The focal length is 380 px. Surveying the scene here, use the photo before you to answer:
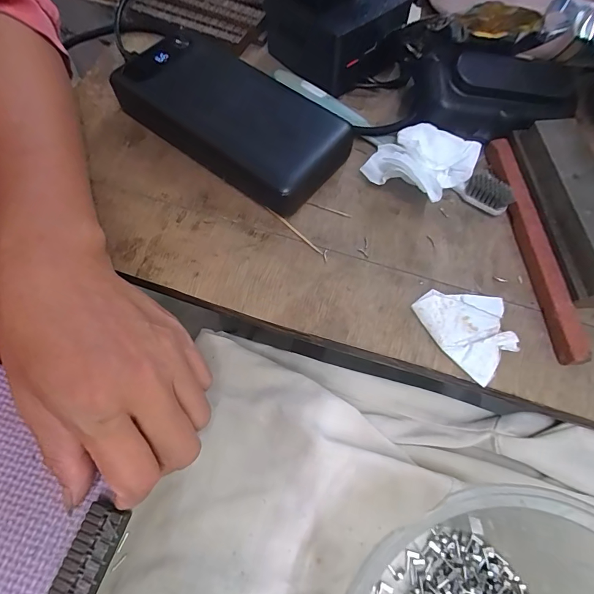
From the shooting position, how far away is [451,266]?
0.22 metres

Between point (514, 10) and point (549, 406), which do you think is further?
point (514, 10)

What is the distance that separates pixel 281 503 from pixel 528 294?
177mm

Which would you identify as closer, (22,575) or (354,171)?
(22,575)

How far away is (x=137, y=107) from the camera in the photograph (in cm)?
25.1

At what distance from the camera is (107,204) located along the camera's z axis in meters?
0.24

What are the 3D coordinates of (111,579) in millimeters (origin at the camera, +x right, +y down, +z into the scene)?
(-90, 136, 181)

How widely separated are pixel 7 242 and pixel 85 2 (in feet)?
1.25

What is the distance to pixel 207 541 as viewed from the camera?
18.7cm

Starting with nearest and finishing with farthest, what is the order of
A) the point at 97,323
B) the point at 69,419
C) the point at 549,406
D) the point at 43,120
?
the point at 69,419
the point at 97,323
the point at 549,406
the point at 43,120

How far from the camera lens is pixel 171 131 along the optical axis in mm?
247

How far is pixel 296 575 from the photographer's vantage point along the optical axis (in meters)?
0.18

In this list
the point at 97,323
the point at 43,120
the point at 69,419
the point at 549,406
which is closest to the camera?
the point at 69,419

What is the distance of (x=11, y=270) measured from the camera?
169 millimetres

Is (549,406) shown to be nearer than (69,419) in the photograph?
No

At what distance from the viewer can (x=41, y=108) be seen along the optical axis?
0.721ft

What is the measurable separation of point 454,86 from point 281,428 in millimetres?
221

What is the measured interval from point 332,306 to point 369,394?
0.199 ft

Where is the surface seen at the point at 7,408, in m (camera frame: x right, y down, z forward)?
(-0.164, 0.063, 0.213)

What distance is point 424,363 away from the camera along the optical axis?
0.20 metres

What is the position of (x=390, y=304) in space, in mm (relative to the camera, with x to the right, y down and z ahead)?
(52, 4, 211)

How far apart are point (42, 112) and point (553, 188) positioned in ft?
0.98

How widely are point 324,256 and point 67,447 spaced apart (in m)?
0.16
